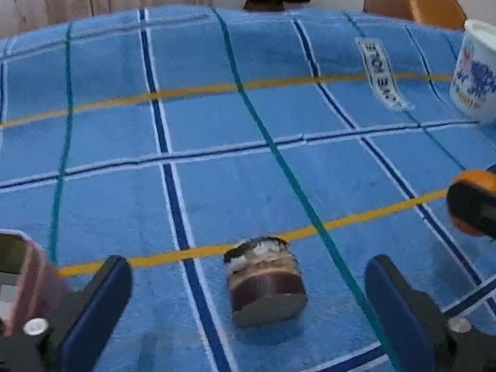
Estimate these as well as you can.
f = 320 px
**Suppose the white mug is pushed on its right side, camera view. Does it slide toward the brown round cake-like snack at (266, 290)?**
yes

**Sweeping the white mug closer to the brown round cake-like snack: fingers go on which side of the white mug, left or right, in the camera view?**
right

**Suppose a lens blur is added that grows stronger with distance from the camera. Which of the white mug or the brown round cake-like snack would be less blurred?**
the brown round cake-like snack

**Sliding a ruler held flat across the picture from its top edge downward, which of the brown round cake-like snack or the white mug does the ruler reach first?**
the white mug

